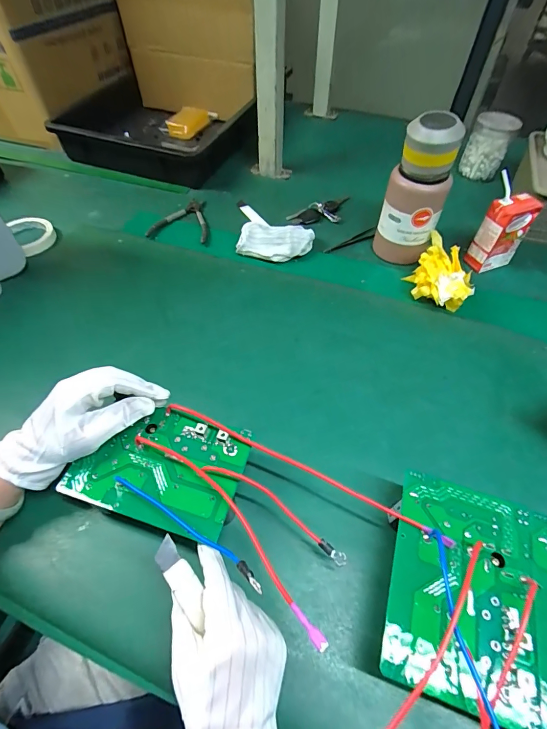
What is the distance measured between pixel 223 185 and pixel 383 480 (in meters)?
0.655

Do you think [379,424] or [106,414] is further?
[379,424]

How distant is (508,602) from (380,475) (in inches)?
5.79

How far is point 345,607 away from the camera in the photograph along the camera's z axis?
0.328m

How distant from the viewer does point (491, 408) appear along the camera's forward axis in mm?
444

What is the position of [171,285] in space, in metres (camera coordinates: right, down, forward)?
(-0.164, -0.127, 0.579)

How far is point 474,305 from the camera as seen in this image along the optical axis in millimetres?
549

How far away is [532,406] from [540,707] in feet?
0.991

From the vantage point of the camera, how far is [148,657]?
0.307 metres

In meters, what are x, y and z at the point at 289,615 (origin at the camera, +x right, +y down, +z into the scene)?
(0.014, 0.226, 0.322)

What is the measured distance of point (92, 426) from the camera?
0.337 m

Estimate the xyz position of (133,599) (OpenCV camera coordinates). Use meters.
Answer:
(-0.130, 0.219, 0.335)

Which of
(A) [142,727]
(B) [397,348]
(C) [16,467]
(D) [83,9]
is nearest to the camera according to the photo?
(C) [16,467]

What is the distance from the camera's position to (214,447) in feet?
1.176

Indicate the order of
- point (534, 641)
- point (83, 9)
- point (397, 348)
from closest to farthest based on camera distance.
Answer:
point (534, 641) → point (397, 348) → point (83, 9)

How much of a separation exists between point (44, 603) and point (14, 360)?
336 millimetres

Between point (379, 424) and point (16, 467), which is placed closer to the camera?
point (16, 467)

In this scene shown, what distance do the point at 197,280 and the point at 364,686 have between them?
53.0 cm

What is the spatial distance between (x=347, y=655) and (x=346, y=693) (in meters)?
0.024

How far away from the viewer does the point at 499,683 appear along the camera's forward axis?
0.255 metres

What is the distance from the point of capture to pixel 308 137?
0.955 metres

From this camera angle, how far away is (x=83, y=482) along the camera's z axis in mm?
337

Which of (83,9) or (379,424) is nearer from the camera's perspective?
(379,424)
